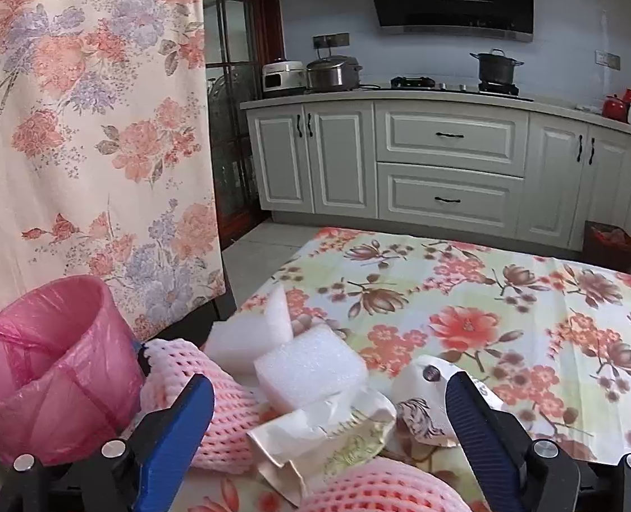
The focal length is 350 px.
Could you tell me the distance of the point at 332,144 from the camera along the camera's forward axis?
1763 millimetres

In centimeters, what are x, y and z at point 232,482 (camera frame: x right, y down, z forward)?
(-6.5, 16.7, 21.3)

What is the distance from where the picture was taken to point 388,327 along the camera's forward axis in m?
0.348

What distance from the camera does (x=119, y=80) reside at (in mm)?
480

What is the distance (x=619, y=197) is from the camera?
1.154 meters

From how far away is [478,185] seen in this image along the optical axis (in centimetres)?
150.8

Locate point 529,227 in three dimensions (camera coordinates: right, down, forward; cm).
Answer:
(104.2, -16.1, 146.4)

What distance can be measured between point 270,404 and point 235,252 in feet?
5.759

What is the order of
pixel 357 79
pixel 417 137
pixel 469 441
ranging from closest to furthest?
1. pixel 469 441
2. pixel 417 137
3. pixel 357 79

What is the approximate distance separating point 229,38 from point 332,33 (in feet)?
2.173

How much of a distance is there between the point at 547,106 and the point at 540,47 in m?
0.656

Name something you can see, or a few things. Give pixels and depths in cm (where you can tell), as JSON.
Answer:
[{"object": "wrapper", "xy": [328, 435], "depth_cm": 19.9}, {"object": "pink-lined bin", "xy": [47, 362]}]

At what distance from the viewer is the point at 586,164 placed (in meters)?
1.191

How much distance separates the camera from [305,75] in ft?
6.399

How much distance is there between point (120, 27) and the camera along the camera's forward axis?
1.447ft

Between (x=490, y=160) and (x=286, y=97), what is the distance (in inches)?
42.88

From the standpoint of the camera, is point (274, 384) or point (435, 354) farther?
point (435, 354)

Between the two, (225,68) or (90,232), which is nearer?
(90,232)
